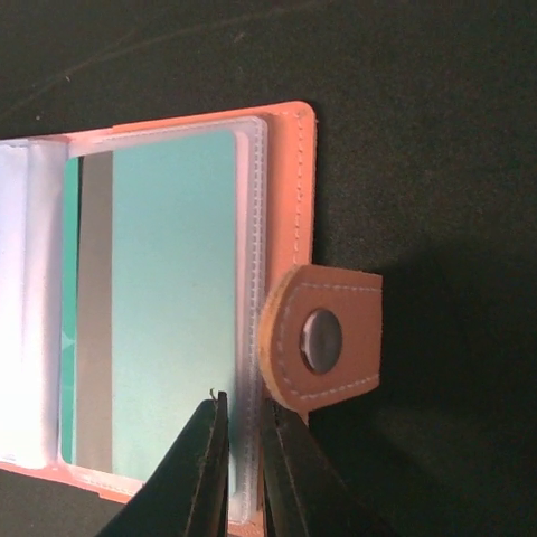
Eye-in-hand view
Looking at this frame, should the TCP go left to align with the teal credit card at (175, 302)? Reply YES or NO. YES
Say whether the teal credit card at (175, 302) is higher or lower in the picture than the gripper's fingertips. The teal credit card at (175, 302) is higher in the picture.
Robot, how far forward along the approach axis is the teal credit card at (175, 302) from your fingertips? Estimated 0.8 in.
